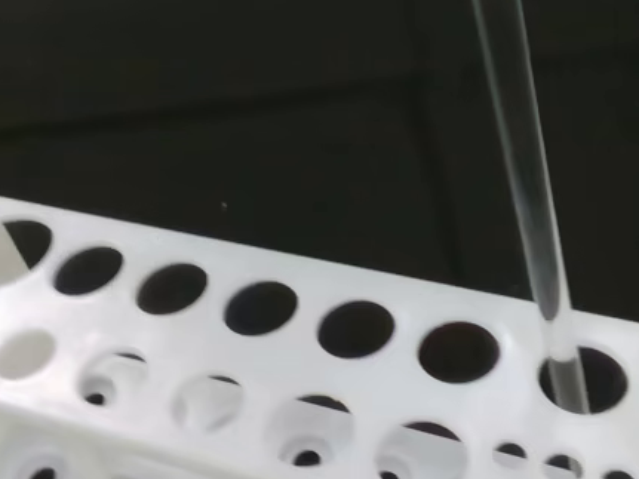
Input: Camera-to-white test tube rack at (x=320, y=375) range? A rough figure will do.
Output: Roughly 23 cm.
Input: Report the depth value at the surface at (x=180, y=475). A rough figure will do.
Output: It's roughly 31 cm from the lens.
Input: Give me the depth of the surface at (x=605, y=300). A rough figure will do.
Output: 35 cm, roughly.
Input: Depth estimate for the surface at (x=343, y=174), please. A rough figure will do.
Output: It's about 42 cm away.
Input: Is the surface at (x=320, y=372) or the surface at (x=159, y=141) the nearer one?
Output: Should be the surface at (x=320, y=372).
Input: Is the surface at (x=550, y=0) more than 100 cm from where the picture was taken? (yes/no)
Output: No.
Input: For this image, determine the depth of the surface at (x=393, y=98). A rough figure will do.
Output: It's 45 cm away.
